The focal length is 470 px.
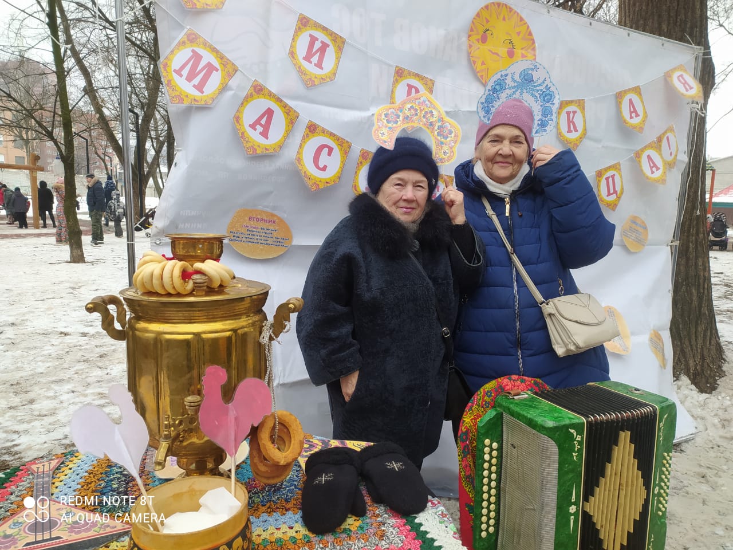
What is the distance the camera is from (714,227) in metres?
13.8

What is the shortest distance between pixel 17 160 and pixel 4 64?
4460 centimetres

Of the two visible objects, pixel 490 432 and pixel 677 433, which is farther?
pixel 677 433

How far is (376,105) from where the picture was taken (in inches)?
90.7

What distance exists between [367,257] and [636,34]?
2491 mm

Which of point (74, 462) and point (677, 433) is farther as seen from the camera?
point (677, 433)

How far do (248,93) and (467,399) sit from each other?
1.56 m

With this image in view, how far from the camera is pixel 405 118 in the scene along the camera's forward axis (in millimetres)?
1804

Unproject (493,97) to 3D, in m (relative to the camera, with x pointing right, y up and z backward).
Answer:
(0.53, 0.74, -1.98)

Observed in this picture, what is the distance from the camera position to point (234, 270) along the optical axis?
2180mm

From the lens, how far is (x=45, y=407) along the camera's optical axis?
2.99m

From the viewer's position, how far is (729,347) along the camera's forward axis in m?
4.32

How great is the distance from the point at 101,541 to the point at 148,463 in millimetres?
310

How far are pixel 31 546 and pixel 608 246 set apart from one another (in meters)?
1.89

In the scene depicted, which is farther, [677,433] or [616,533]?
[677,433]

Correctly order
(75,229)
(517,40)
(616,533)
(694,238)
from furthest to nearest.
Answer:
(75,229) → (694,238) → (517,40) → (616,533)

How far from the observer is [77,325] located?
478 centimetres

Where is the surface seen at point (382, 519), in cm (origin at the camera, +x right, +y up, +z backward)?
(3, -49, -94)

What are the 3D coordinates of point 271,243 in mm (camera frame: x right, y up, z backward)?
(-447, 149, -2215)

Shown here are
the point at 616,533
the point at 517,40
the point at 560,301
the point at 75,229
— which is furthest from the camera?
the point at 75,229

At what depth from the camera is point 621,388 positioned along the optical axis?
5.26 ft

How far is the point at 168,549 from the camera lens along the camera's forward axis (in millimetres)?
687

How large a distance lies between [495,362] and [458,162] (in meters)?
1.25
